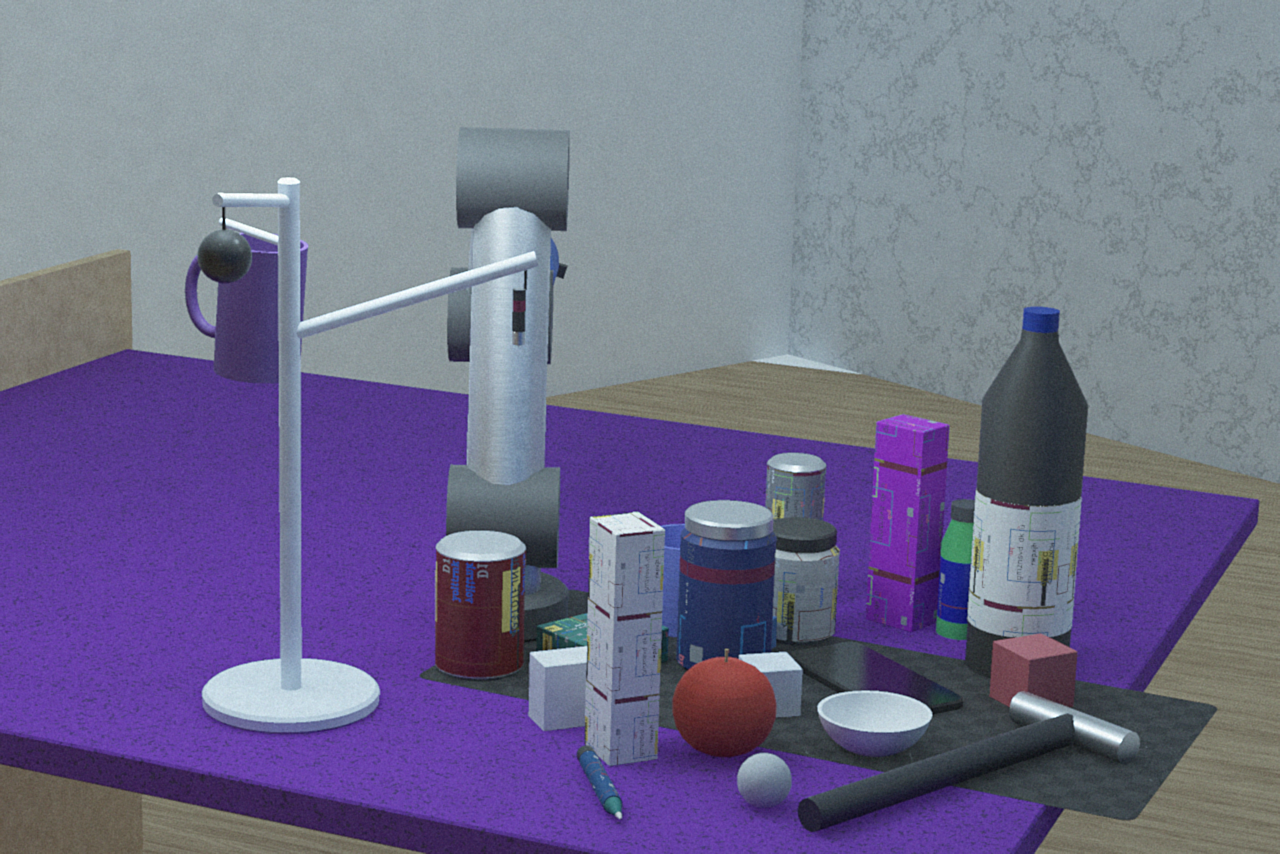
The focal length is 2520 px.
* **lens-to-ball located at (x=224, y=256) distance:** 1.83 metres
* **the hammer located at (x=974, y=761) camera depth:** 1.90 metres
* **the jar located at (x=805, y=580) camera distance:** 2.18 metres
* **deeper of the point at (x=1184, y=189) and the bowl located at (x=874, y=721):** the point at (x=1184, y=189)
* **the point at (x=114, y=698) depth (from camera):** 2.02 metres
* **farther item, the point at (x=833, y=270) vs the point at (x=1057, y=348):** the point at (x=833, y=270)
* **spatial distance the bowl located at (x=874, y=721) to the point at (x=114, y=698):** 0.61 metres
